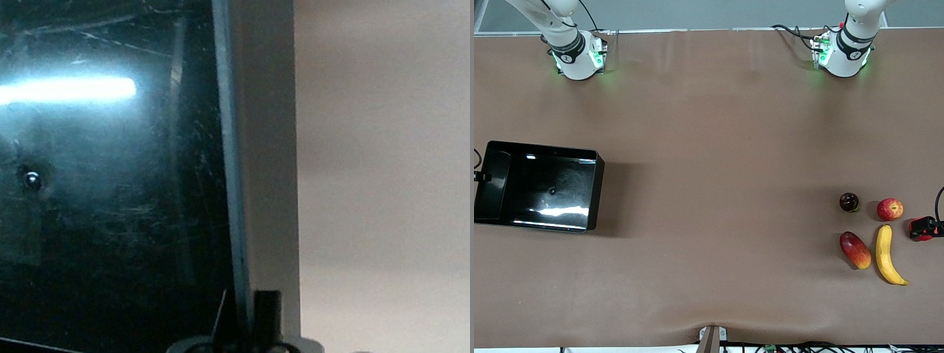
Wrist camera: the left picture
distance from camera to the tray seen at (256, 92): 13.2 centimeters
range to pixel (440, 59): 27.8 centimeters
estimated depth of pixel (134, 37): 23.5 centimeters
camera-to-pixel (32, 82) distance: 26.8 centimeters
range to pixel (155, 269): 28.4 centimeters
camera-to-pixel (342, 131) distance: 31.9 centimeters
